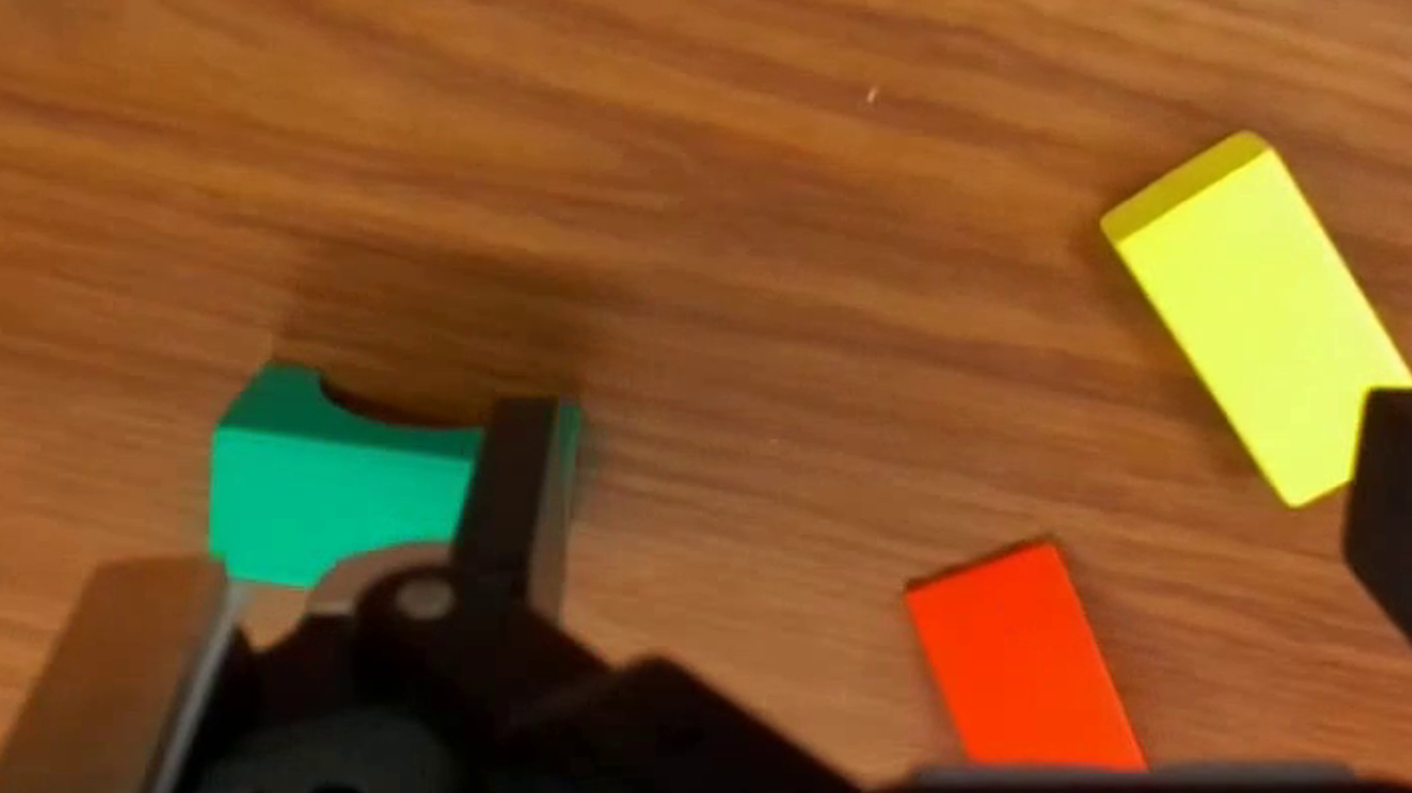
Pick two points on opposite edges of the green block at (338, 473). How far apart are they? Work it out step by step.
Physical span: about 3.1 cm
Edge pixels: (309, 585), (354, 413)
Apparent span = sqrt((354 - 309)^2 + (585 - 413)^2) = 178 px
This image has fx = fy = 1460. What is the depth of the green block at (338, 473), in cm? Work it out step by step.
Depth = focal length * physical span / apparent span = 1460 * 3.1 / 178 = 25.4 cm
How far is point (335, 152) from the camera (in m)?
0.264
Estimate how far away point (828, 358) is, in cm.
27.3
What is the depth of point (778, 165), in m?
0.262
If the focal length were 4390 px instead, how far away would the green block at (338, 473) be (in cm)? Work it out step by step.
Depth = focal length * physical span / apparent span = 4390 * 3.1 / 178 = 76.5 cm
